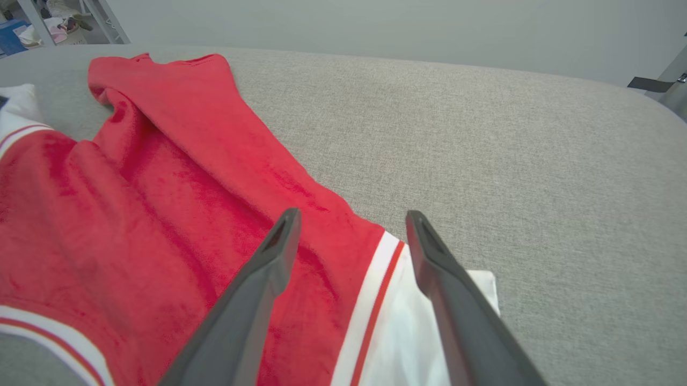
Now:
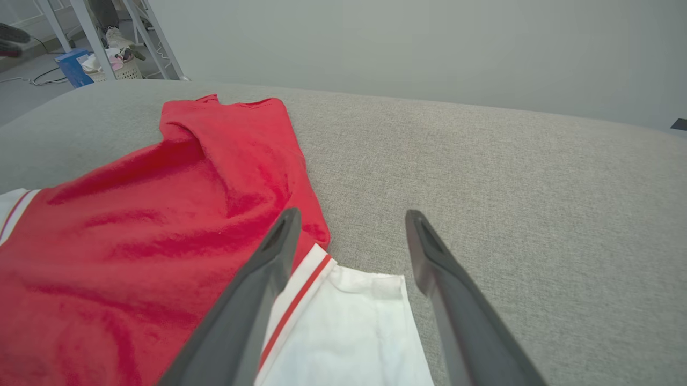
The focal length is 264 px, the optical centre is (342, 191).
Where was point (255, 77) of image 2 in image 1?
[207, 41]
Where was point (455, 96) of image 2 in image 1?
[418, 58]
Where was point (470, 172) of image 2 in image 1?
[418, 125]
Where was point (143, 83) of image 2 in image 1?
[75, 48]
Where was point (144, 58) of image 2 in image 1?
[90, 28]
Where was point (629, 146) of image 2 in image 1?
[581, 97]
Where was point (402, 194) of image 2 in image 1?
[345, 148]
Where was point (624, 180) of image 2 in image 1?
[572, 129]
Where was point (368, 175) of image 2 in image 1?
[311, 130]
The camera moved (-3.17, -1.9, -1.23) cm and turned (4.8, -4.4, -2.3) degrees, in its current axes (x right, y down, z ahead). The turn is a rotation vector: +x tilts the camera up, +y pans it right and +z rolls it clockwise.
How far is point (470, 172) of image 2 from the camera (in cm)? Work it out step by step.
Match in image 1: (418, 125)
Lens distortion: small
Without the rotation = (418, 125) rotated by (-4.8, 4.4, 2.3) degrees = (441, 150)
Parallax in x = 441 − 470 = -29 px
Pixels from centre = 441 − 342 = 99 px
Depth = (focal length × move right − pixels from centre × move ahead) ÷ parallax = (264 × (-3.17) − 99 × (-1.23)) ÷ (-29) = (-836.88 − (-121.77)) ÷ (-29) = -715.11 ÷ (-29) = 24.7 cm
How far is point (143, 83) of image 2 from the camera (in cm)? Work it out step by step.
Match in image 1: (75, 48)
Lens distortion: too large to triangulate
Depth by eye ≈ 46.7 cm
